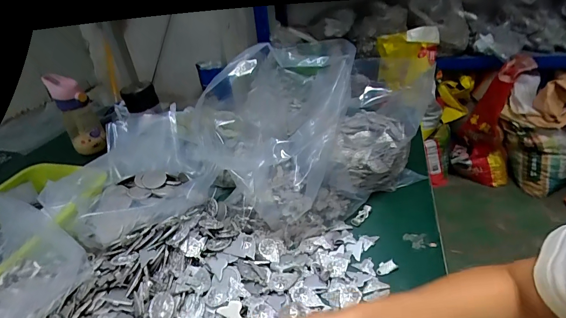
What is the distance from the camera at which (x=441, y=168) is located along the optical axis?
69.27 inches

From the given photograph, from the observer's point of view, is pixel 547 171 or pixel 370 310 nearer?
pixel 370 310

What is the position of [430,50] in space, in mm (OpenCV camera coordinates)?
(683, -499, 1558)

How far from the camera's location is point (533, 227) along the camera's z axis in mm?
1576

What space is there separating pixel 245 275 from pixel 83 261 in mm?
216

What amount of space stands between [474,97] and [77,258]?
6.949 ft

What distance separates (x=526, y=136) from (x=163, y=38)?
2222 millimetres

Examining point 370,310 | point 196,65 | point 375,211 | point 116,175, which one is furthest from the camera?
point 196,65

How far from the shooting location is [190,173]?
2.274ft

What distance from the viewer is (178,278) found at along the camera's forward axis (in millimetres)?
453

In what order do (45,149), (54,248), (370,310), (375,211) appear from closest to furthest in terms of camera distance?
(370,310) → (54,248) → (375,211) → (45,149)

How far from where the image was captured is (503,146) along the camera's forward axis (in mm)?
1673

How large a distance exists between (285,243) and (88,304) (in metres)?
0.268

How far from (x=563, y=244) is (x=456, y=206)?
1482mm

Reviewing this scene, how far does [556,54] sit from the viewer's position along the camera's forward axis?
154.1 centimetres

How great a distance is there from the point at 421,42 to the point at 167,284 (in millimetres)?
1497

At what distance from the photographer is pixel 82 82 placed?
220.5 centimetres

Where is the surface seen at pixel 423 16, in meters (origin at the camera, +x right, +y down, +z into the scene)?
(0.560, -0.567, 1.347)

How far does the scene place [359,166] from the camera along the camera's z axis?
55.6 centimetres

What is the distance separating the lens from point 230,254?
0.485 metres

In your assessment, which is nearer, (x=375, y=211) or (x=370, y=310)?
(x=370, y=310)

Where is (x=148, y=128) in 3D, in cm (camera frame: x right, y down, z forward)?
(-28.1, -6.5, 70.6)
